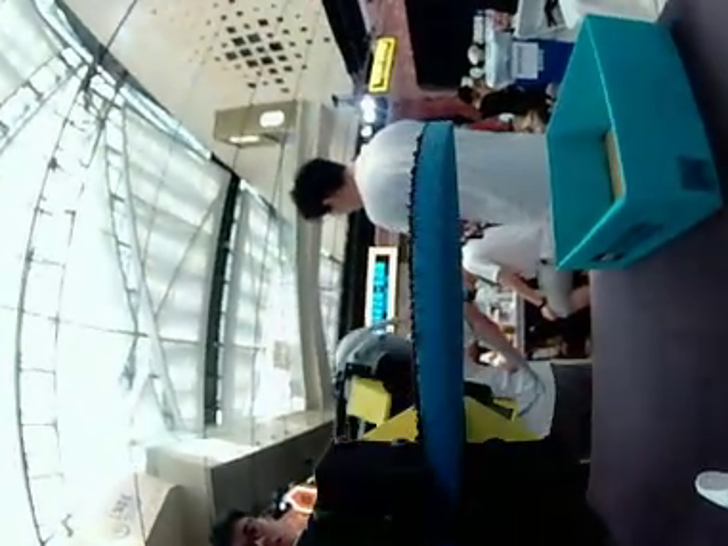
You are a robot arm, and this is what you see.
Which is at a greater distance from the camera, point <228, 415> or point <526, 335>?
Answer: Point <228, 415>
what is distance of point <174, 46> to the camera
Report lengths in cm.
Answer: 544 centimeters
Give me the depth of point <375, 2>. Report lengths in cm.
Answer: 542 centimeters
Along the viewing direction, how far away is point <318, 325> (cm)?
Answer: 751 centimeters
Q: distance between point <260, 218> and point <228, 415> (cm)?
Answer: 352 centimeters
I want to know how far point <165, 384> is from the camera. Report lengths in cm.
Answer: 535 centimeters
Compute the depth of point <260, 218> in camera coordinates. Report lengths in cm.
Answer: 721 centimeters
